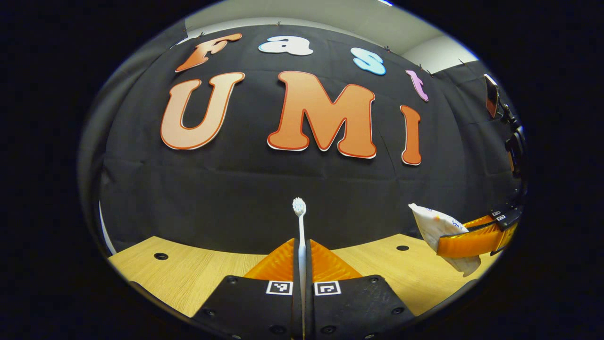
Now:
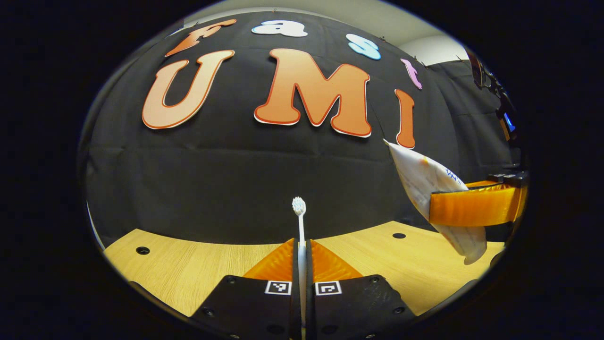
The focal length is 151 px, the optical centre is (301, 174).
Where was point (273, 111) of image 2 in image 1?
[284, 138]
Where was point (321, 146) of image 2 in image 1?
[328, 169]
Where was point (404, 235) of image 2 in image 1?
[407, 247]
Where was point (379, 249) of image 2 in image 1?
[383, 261]
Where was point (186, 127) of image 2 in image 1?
[205, 150]
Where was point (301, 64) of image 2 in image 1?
[309, 88]
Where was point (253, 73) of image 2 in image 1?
[263, 97]
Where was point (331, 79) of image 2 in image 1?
[337, 102]
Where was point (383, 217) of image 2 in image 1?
[389, 231]
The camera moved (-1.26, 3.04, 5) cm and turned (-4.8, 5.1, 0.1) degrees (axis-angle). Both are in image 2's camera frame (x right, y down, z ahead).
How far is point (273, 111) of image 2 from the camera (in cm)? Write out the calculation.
In image 1: (284, 138)
Lens distortion: too large to triangulate
Depth ≈ 36.9 cm
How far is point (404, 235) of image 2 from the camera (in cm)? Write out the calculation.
In image 1: (407, 247)
Lens distortion: too large to triangulate
Depth ≈ 44.9 cm
